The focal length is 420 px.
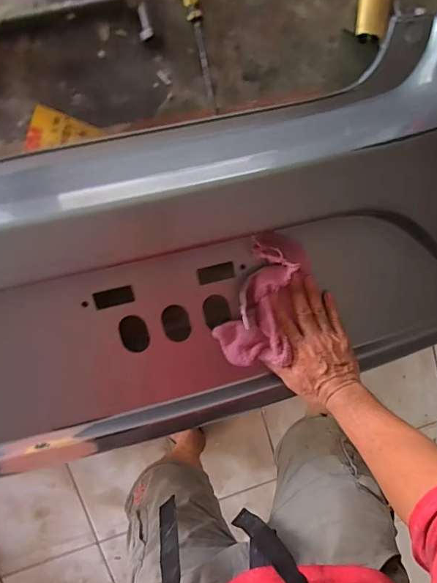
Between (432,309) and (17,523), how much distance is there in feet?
4.156

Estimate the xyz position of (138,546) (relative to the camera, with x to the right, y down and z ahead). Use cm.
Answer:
(-12.3, 39.7, 61.8)

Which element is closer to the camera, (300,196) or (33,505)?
(300,196)

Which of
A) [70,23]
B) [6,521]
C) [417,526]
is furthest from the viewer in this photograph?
[6,521]

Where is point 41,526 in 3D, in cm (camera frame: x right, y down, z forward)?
(-52.5, 70.3, 121.6)

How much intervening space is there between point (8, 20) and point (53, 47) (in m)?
0.055

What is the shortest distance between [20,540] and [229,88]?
4.322ft

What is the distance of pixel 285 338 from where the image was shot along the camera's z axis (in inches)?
21.25

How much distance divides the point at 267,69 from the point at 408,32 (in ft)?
0.665

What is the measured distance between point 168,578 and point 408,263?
2.390ft

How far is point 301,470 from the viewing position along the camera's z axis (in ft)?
2.188

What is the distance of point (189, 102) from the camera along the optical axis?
2.049 ft

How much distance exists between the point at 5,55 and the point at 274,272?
452 millimetres

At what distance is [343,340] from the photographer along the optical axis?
0.555 m

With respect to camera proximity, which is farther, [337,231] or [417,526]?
[337,231]

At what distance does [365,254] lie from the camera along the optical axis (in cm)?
91.2

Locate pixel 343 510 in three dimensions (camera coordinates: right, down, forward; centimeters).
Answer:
(17.8, 31.0, 54.4)

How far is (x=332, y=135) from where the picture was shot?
67.4 cm

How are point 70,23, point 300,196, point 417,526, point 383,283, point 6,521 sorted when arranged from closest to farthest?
point 417,526 → point 70,23 → point 300,196 → point 383,283 → point 6,521

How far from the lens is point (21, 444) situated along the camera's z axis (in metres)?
0.559

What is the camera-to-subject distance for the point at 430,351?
1.267 m

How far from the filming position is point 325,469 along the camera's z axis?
63.5cm

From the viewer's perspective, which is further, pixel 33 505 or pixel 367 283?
pixel 33 505
